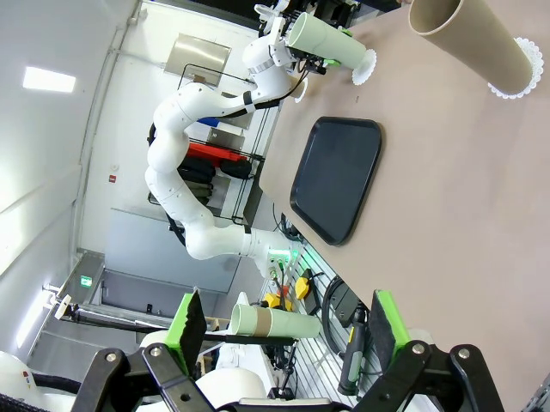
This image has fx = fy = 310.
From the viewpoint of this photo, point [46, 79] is 7.1ft away.
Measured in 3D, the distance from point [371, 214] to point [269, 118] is 13.4ft.
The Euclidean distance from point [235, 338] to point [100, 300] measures 15.4ft.
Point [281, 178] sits 3.3ft from the camera.
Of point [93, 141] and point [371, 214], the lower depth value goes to point [371, 214].
